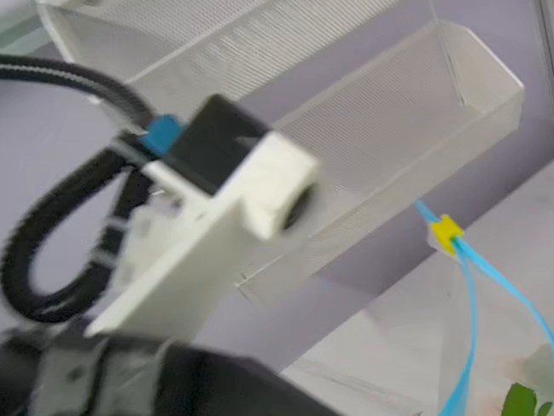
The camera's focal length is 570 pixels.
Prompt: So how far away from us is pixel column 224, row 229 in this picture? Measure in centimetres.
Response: About 20.2 centimetres.

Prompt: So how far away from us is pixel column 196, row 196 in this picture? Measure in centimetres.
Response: About 20.4 centimetres.

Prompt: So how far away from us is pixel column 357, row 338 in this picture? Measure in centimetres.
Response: About 66.9 centimetres.

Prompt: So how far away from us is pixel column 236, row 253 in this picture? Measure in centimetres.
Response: About 21.3 centimetres.

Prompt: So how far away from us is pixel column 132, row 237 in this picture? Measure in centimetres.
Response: About 21.8 centimetres.

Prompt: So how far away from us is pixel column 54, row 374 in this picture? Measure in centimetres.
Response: About 16.7 centimetres.

